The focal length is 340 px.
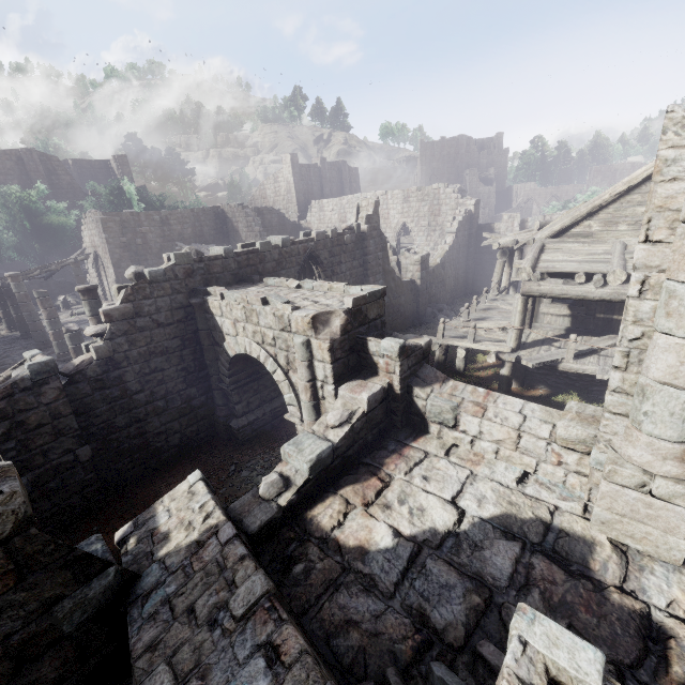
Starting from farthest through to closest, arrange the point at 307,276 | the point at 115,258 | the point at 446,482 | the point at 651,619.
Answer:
the point at 115,258 → the point at 307,276 → the point at 446,482 → the point at 651,619

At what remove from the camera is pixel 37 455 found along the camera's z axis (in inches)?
302

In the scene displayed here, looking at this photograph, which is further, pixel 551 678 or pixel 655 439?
pixel 655 439

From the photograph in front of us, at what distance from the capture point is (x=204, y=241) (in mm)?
31016

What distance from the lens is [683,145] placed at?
359 cm

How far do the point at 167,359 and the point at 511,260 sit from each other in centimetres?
1749

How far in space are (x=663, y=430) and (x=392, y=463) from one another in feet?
13.4

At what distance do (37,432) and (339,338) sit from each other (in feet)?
23.1

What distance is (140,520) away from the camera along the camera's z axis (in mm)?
5121

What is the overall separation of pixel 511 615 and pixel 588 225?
11673 mm

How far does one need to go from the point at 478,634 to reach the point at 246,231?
103ft

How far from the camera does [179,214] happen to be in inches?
1138

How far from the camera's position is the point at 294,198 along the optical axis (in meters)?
38.4

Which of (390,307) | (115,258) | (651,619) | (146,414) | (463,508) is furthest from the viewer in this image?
(115,258)

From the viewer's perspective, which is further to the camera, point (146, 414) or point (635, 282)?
point (146, 414)

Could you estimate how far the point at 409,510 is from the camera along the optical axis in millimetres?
5668

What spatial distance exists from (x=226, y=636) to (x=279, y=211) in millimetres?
42134

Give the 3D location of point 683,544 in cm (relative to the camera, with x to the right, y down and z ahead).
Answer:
(430, 254, 432)

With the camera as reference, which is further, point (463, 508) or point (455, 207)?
point (455, 207)

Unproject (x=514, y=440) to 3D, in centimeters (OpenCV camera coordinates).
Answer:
(312, 178, 621)

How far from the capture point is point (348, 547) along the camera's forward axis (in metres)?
5.15

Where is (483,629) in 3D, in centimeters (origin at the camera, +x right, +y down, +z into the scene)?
(164, 336, 400)

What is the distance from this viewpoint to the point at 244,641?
2.98 metres
